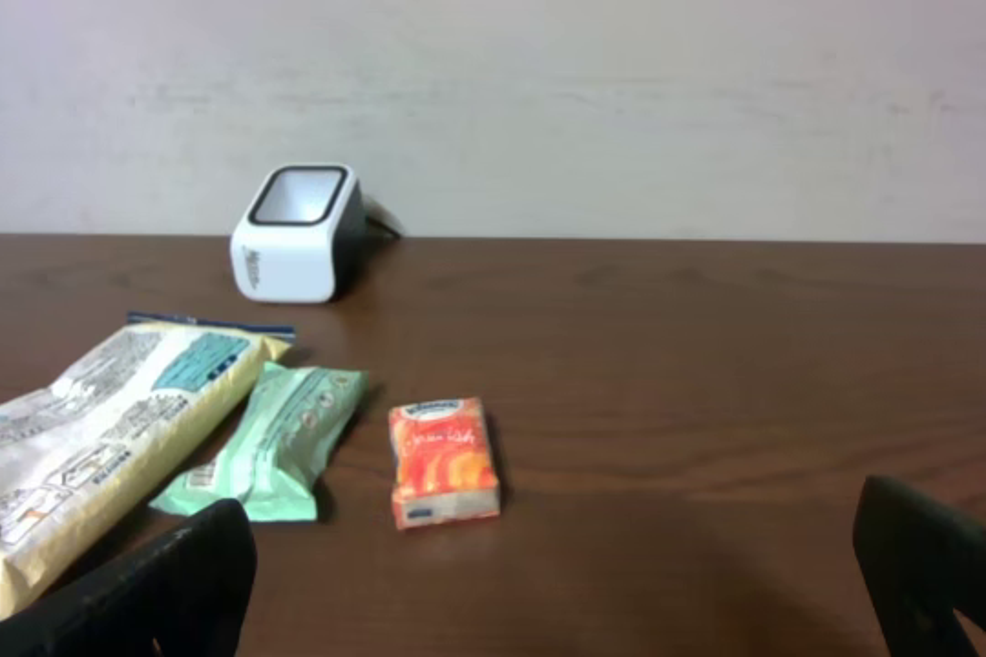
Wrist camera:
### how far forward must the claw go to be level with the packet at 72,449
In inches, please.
6.8 inches

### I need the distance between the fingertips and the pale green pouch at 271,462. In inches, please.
9.5 inches

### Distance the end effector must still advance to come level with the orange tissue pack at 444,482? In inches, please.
6.2 inches

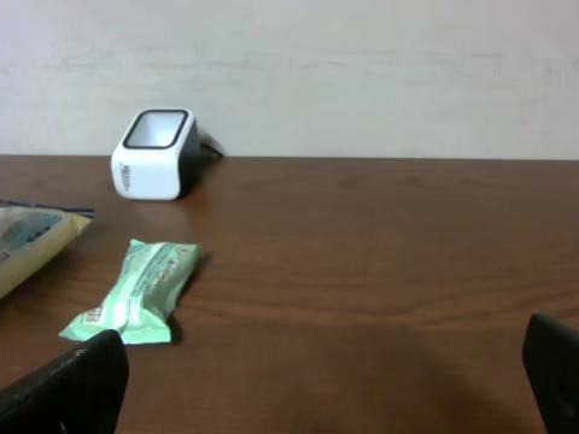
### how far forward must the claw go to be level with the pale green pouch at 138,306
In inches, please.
6.2 inches

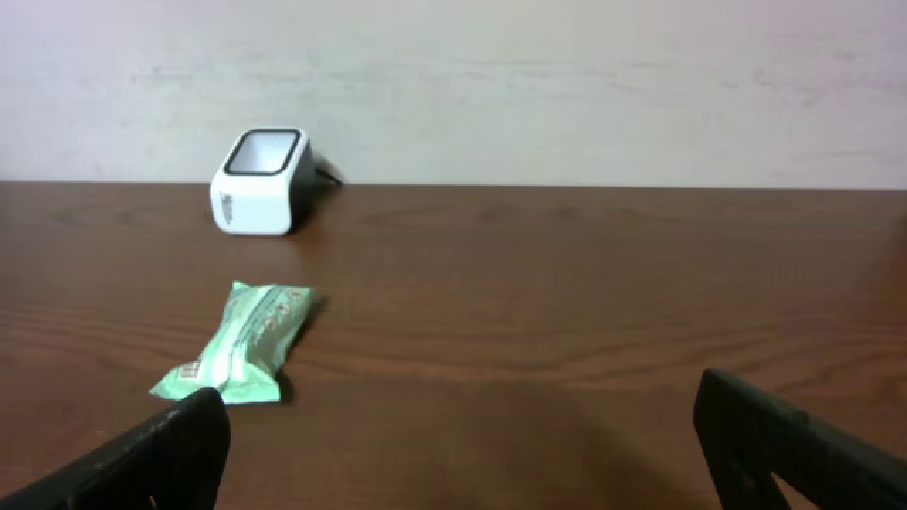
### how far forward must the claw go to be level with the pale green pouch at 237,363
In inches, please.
6.2 inches

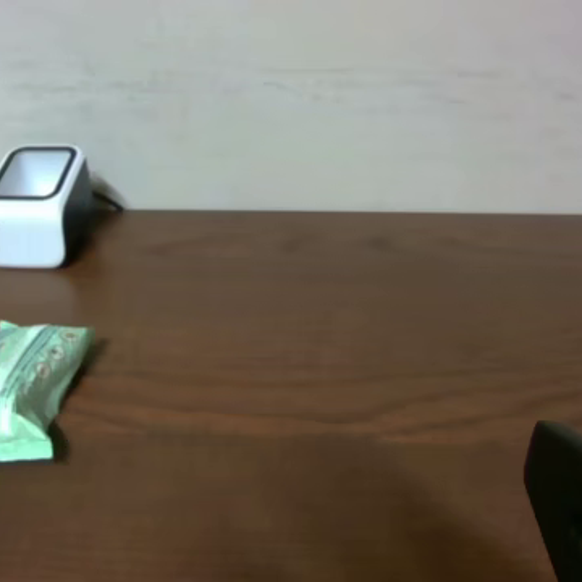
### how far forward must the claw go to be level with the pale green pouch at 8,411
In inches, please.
6.2 inches

